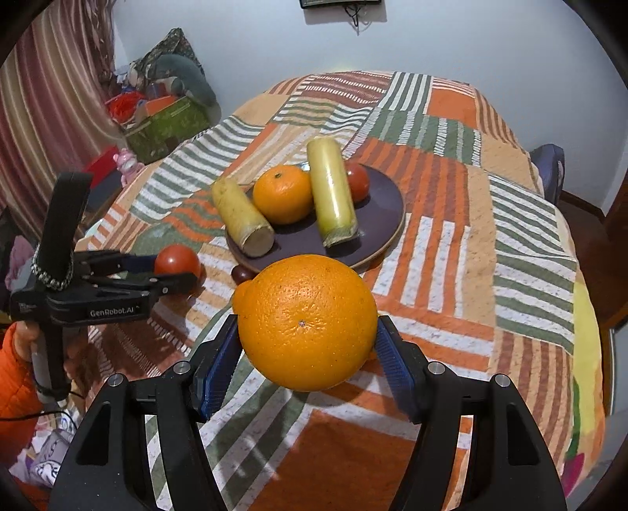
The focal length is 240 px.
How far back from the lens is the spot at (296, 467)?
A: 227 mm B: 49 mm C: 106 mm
C: 106 mm
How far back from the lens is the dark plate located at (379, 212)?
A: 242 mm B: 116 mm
A: 242 mm
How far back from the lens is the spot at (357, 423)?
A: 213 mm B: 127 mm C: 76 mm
B: 127 mm
